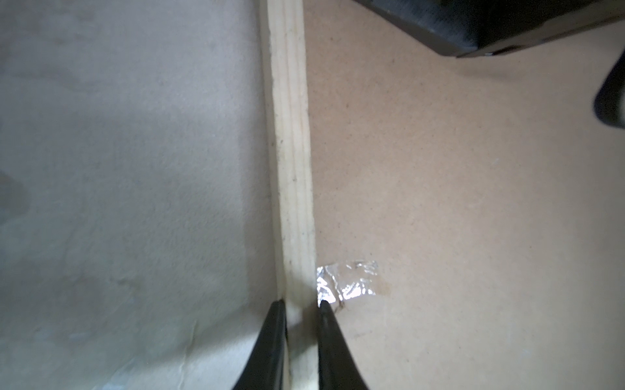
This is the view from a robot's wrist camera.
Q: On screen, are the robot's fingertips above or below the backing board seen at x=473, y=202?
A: In the frame, the robot's fingertips are below the backing board seen at x=473, y=202.
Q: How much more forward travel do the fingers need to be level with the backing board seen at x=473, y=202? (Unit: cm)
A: Looks like 6cm.
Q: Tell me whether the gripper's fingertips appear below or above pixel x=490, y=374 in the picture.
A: In the picture, the gripper's fingertips are above pixel x=490, y=374.
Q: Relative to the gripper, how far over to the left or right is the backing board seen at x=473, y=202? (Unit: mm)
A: It's 112mm right.
